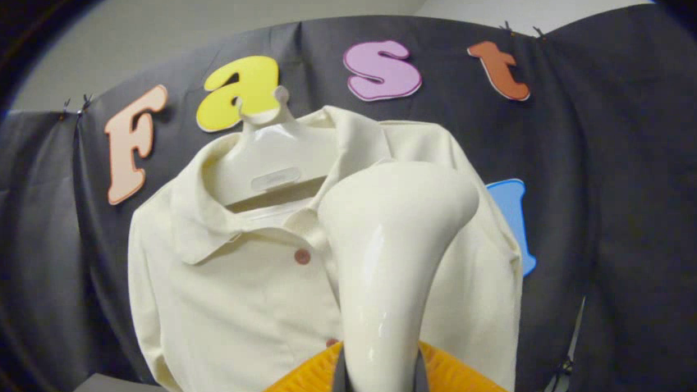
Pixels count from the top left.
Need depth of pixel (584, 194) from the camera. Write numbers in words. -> five hundred forty-nine millimetres
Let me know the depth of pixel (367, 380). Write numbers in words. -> ninety millimetres
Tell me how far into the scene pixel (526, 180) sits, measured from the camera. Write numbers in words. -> six hundred thirty millimetres
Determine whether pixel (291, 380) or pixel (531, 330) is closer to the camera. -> pixel (291, 380)
